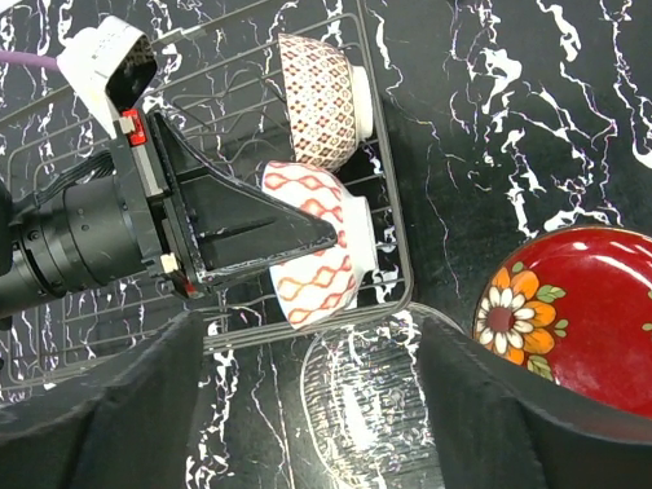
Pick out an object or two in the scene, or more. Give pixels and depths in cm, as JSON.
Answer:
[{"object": "tan-red patterned bowl", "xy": [327, 101], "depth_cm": 35.2}]

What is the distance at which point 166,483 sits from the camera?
4.40 inches

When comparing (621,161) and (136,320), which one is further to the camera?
(136,320)

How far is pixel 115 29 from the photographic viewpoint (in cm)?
28.3

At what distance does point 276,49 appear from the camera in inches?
20.24

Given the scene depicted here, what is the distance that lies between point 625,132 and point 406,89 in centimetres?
17.6

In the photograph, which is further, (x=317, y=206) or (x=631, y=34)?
(x=631, y=34)

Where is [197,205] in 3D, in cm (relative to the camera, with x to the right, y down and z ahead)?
(-7.0, -2.1, 27.5)

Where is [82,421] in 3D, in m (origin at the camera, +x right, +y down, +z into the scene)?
(-0.037, 0.027, 0.074)

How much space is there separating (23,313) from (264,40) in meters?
0.412

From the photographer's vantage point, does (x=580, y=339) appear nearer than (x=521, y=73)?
Yes

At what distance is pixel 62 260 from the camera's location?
10.09 inches

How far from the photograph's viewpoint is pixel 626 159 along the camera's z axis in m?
0.381

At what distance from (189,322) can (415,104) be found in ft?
1.195

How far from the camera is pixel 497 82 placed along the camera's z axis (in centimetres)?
42.8

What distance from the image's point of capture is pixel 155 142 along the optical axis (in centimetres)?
26.7

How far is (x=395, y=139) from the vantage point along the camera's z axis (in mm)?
450

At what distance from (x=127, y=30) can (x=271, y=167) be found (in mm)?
112
